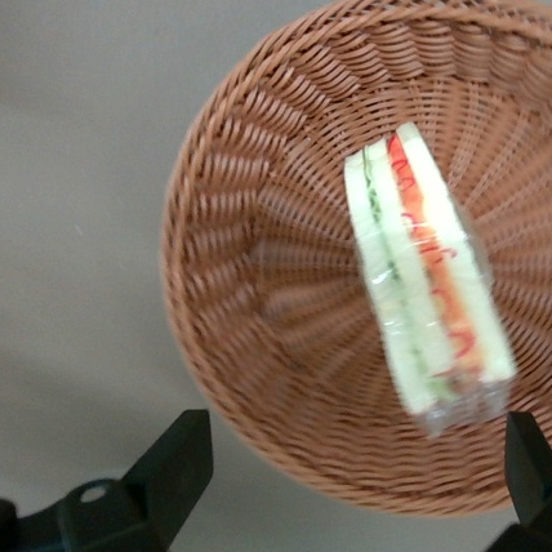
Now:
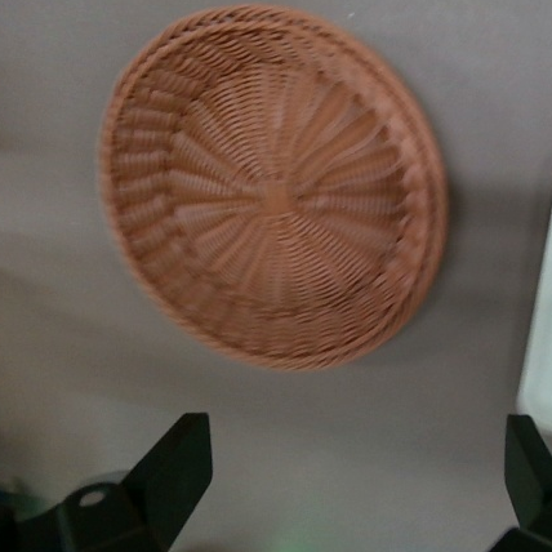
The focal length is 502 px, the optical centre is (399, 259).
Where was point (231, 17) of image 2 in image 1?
[474, 4]
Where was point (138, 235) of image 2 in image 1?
[199, 272]
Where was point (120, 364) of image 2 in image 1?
[86, 443]
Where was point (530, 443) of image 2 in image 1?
on the gripper
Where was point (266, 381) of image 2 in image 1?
[309, 502]
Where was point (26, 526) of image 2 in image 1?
on the gripper
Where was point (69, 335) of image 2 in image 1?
[12, 388]
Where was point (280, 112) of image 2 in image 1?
[461, 150]
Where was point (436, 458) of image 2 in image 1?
out of view
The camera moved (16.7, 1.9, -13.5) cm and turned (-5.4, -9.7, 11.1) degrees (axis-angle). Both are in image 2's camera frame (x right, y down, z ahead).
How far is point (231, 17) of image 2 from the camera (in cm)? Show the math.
Match in image 1: (474, 4)
Lens distortion: small
With the camera's turn undone = (474, 4) rotated by (5.4, 9.7, -11.1) degrees = (509, -88)
Shift in x = 509 - 231 = 278 px
Pixels from centre = 509 - 399 = 110 px
Depth = (focal length × move right - pixels from centre × move ahead) / shift = (502 × 16.7 - 110 × (-13.5)) / 278 = (8383.4 - (-1485)) / 278 = 9868.4 / 278 = 35.5 cm
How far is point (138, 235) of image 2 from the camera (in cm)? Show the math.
Match in image 1: (199, 272)
Lens distortion: small
With the camera's turn undone = (199, 272) rotated by (5.4, 9.7, -11.1) degrees = (293, 254)
Shift in x = 293 - 138 = 155 px
Pixels from centre = 293 - 399 = -106 px
Depth = (focal length × move right - pixels from centre × move ahead) / shift = (502 × 16.7 - (-106) × (-13.5)) / 155 = (8383.4 - 1431) / 155 = 6952.4 / 155 = 44.9 cm
